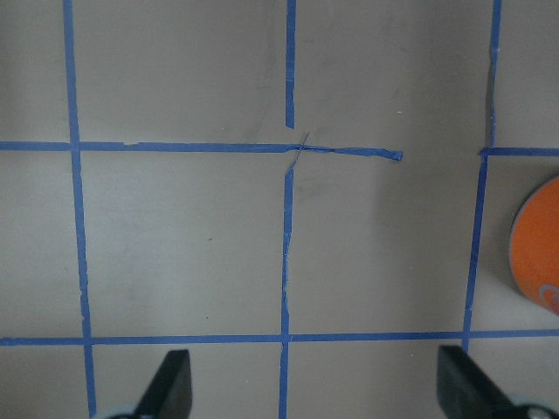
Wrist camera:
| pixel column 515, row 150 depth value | 19.6 inches |
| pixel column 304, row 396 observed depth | 21.2 inches |
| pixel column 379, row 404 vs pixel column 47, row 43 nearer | pixel column 47, row 43 |
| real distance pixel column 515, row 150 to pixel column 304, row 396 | 16.3 inches |
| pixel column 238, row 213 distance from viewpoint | 19.4 inches |
